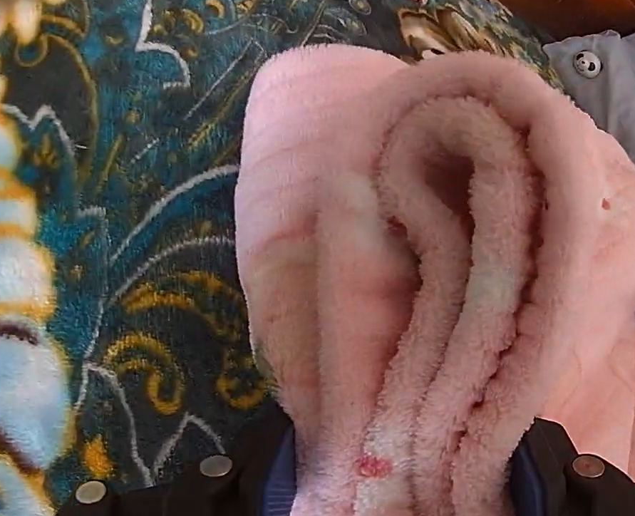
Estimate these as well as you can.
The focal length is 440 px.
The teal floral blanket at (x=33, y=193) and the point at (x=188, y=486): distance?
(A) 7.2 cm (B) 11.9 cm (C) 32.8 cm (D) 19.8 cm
(B)
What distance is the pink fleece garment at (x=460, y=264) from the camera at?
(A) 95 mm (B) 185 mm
(A)
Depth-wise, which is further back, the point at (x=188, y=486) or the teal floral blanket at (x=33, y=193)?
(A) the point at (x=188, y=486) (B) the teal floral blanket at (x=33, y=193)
(B)
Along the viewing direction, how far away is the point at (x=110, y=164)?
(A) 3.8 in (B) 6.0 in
(B)
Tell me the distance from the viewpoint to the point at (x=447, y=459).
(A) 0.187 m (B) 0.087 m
(B)
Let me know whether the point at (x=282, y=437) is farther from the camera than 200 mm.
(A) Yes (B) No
(B)
